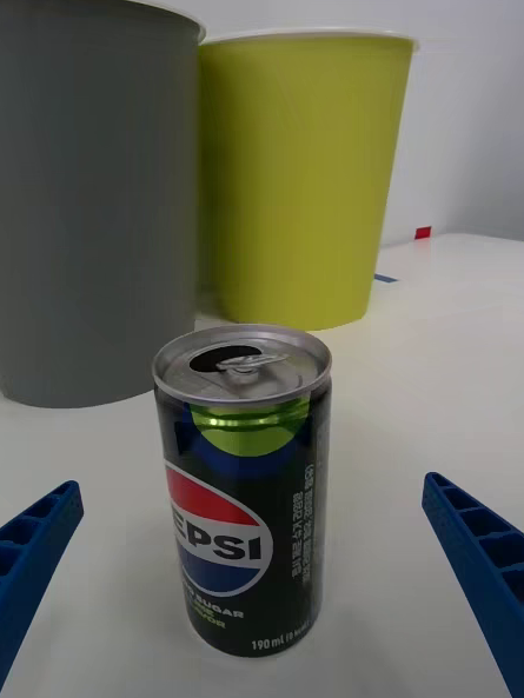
- which farther the can at <243, 485> vs the point at <83, 367>: point at <83, 367>
- the point at <306, 485> depth value (centimetres): 13.3
- the point at <204, 73> camera distance (centimetres): 35.0
- depth at the point at <355, 291> (centimetres): 44.0
